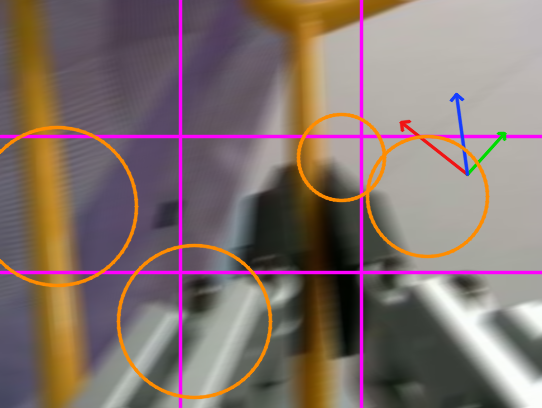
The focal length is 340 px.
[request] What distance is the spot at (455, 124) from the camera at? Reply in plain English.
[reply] 67.8 centimeters, roughly.
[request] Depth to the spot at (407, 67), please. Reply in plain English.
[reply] The depth is 71.2 centimeters.
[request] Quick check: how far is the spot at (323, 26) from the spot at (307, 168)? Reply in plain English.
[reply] Roughly 4.8 centimeters.
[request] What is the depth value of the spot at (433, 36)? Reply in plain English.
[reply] Approximately 72.4 centimeters.
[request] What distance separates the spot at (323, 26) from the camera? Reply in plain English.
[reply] Looks like 14.0 centimeters.
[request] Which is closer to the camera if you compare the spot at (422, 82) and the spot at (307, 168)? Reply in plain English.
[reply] The spot at (307, 168), it seems.
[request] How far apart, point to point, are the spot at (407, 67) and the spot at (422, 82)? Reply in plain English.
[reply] Estimated: 3.9 centimeters.
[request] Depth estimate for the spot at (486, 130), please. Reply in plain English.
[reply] 66.8 centimeters, roughly.
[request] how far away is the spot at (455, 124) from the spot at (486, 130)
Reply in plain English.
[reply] Around 6.0 centimeters, point to point.
